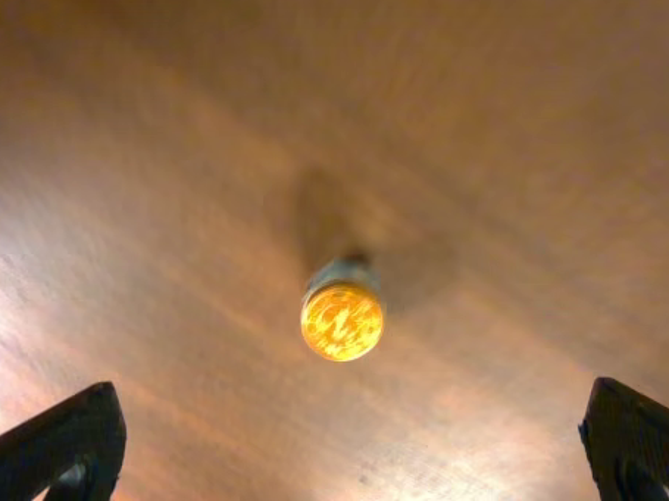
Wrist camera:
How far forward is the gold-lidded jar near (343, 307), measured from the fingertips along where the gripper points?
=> 5.0 inches
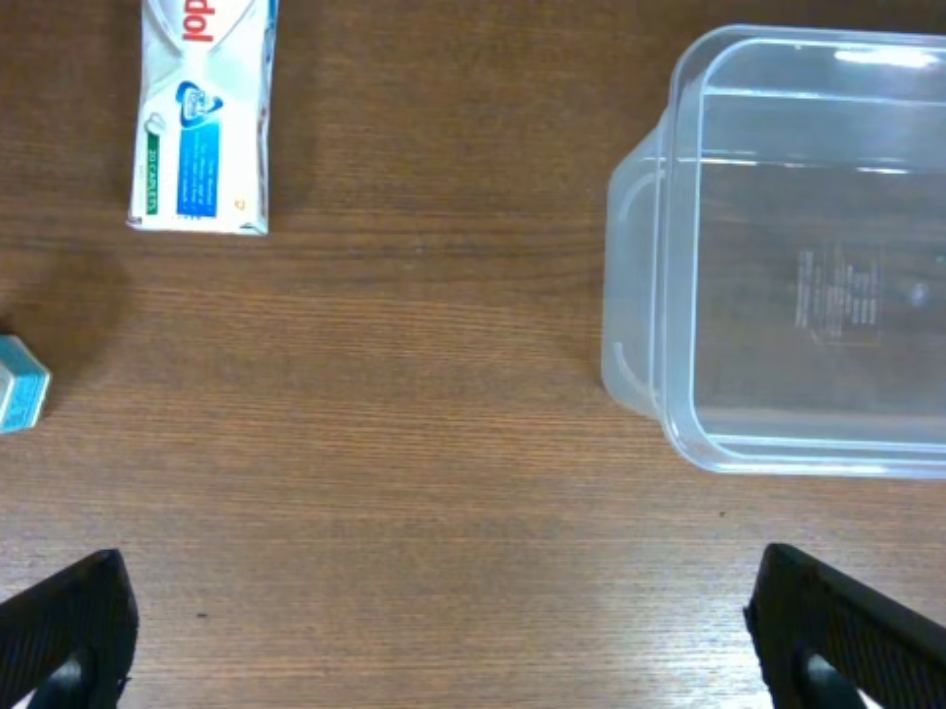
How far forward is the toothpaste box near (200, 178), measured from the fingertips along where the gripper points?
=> 6.9 inches
